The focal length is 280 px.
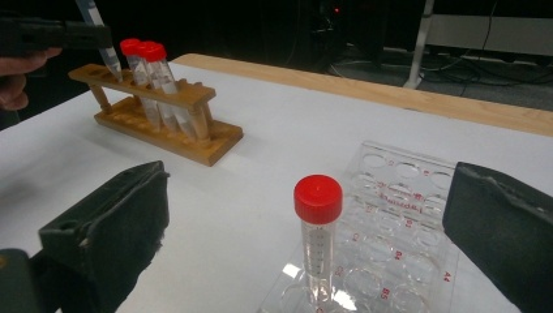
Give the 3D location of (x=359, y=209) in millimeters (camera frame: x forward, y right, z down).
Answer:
(185, 54, 35)

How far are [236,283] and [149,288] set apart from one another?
72mm

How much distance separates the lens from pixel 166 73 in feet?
0.963

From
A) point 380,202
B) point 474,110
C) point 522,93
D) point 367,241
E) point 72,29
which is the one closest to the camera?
point 367,241

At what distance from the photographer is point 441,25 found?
1426 mm

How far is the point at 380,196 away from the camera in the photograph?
190mm

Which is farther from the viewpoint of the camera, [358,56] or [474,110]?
[358,56]

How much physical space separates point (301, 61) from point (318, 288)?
5.290ft

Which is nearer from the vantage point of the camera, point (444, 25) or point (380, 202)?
point (380, 202)

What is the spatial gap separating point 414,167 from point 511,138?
0.673ft

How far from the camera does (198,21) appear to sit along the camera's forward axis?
1.565 metres

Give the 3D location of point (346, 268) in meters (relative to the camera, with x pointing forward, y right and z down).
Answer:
(0.154, 0.038, 0.061)

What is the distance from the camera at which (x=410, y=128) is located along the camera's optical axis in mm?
353

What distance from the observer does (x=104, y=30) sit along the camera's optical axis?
306 millimetres

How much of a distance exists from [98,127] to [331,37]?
1731 mm

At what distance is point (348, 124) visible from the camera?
1.223 feet

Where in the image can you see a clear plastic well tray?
[406,196]

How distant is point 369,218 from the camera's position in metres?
0.178
